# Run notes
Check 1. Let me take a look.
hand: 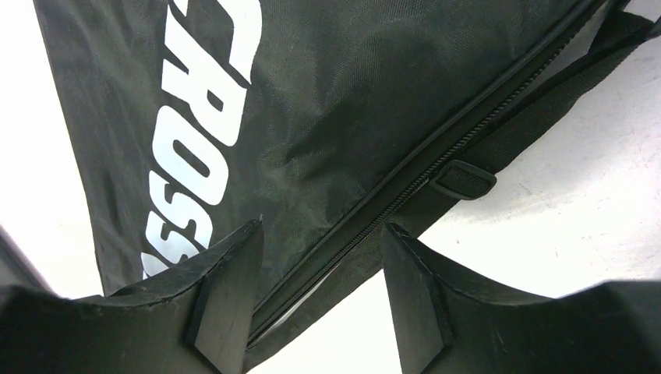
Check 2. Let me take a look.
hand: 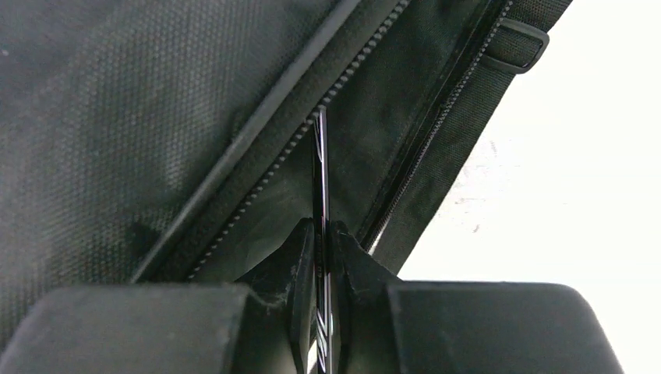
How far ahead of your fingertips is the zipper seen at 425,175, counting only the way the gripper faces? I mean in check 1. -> About 0.9 centimetres
